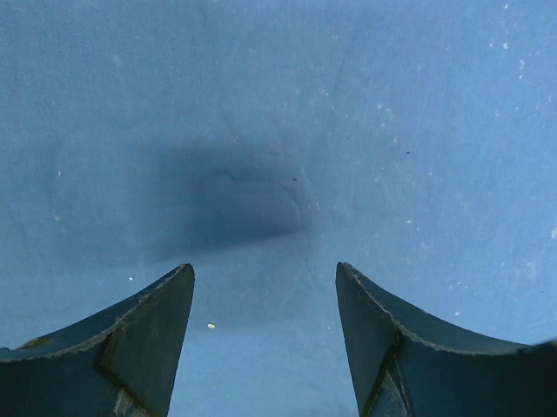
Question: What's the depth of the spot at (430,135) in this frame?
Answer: 16.5 centimeters.

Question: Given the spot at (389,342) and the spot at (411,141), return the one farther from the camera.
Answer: The spot at (411,141).

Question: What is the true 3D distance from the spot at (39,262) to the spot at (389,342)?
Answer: 15.5 centimeters.

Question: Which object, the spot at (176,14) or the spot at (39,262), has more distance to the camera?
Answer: The spot at (39,262).

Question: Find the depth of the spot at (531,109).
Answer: 17.0 centimeters.

